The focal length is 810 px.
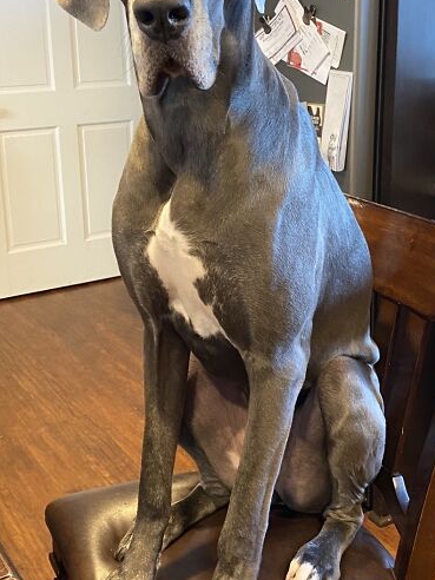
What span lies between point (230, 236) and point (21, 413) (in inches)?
82.3

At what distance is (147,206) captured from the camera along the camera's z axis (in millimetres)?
1005

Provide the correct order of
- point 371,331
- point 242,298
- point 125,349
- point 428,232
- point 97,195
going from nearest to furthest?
point 242,298, point 428,232, point 371,331, point 125,349, point 97,195

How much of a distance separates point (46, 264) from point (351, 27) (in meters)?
2.52

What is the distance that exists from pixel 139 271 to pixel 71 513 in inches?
16.8

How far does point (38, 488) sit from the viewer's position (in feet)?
7.87

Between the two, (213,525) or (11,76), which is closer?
(213,525)

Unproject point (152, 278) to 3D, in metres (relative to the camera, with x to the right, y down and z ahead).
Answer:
(-0.08, -0.02, 1.04)

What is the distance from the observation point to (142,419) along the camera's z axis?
9.04ft

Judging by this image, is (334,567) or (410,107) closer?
(334,567)

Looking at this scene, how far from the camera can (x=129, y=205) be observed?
1025mm

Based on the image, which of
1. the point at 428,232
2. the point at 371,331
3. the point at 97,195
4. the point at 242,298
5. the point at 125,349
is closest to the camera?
the point at 242,298

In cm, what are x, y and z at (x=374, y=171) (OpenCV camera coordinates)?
(40, -31, 206)

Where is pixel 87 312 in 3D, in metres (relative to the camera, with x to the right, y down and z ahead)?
(-0.61, 0.10, 3.81)

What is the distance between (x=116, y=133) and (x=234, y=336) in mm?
3246

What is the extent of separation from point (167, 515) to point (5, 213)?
3.02m

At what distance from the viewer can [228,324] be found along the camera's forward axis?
1012mm

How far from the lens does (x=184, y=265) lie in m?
0.99

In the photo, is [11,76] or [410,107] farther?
[11,76]

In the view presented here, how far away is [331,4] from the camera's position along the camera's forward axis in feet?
6.45

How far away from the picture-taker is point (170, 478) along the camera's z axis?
113 cm

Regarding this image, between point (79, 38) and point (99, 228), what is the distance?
967 millimetres

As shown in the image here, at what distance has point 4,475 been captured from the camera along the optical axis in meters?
2.47
